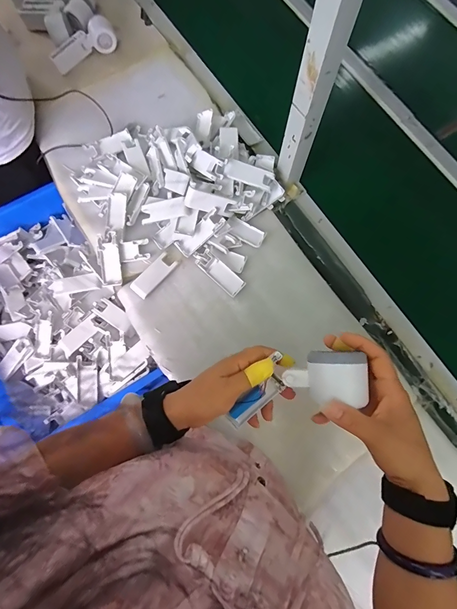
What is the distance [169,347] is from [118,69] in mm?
703

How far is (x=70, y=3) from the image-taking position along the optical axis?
771mm

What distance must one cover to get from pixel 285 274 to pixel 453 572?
1.579 feet

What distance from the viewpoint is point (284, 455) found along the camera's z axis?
0.568 m

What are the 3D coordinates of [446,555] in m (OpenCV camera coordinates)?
(0.194, 0.224, 0.283)

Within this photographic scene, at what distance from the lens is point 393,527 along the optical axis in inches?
12.35

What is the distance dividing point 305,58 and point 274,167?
0.228 metres

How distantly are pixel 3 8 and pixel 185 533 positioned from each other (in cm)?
117.6

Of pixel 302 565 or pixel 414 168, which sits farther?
pixel 414 168

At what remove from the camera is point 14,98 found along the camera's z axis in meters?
0.635

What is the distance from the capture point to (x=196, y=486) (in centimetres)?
27.8

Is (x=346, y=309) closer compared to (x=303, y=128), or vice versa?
(x=303, y=128)

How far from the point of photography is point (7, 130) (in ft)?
2.092

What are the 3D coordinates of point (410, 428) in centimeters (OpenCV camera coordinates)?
(17.1, 11.7, 29.8)

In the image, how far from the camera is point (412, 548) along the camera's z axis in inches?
11.72

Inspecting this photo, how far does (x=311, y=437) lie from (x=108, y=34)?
99.2 cm

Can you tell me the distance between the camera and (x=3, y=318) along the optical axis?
73.6 centimetres

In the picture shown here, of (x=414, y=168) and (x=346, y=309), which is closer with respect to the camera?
(x=346, y=309)

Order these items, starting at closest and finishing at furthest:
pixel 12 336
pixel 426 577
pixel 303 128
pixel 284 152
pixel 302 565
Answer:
pixel 302 565
pixel 426 577
pixel 303 128
pixel 284 152
pixel 12 336

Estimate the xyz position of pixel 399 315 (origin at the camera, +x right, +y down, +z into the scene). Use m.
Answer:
(0.338, 0.022, 0.627)

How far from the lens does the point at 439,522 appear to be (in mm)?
287

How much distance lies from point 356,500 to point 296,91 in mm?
676

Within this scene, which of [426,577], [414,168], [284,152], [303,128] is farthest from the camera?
[414,168]
